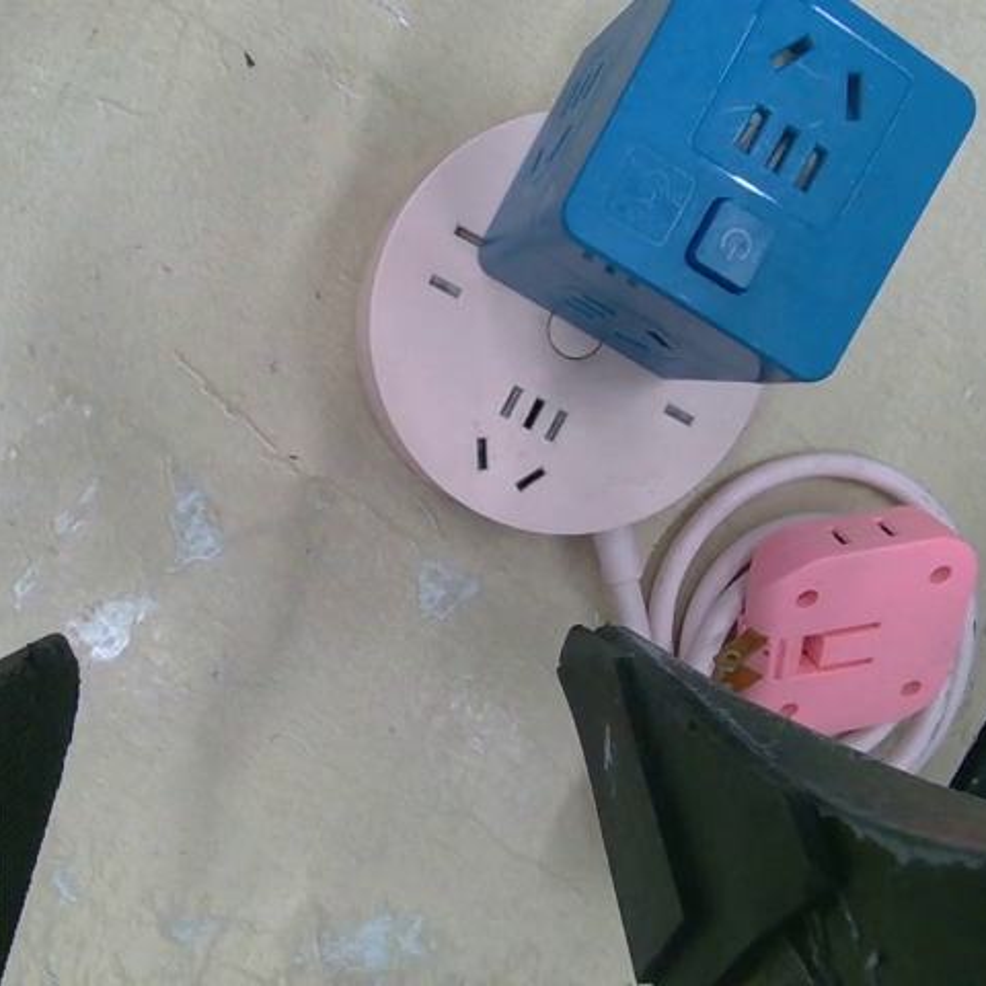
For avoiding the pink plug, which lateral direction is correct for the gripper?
left
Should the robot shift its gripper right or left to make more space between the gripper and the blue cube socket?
left
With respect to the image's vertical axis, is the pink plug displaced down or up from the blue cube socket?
down
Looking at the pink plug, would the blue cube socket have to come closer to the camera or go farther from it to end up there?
farther
